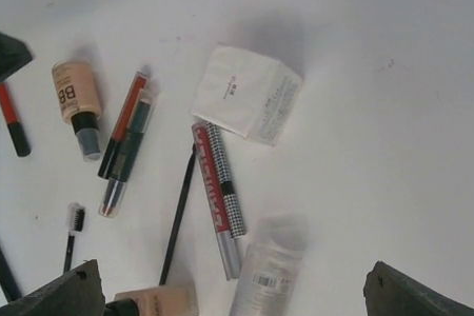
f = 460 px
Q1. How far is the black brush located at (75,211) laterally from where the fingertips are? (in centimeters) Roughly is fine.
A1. 16 cm left.

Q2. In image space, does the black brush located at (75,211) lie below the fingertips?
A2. No.

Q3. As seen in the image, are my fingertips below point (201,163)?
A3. Yes.

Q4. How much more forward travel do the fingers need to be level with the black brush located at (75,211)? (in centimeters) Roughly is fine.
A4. 21 cm.

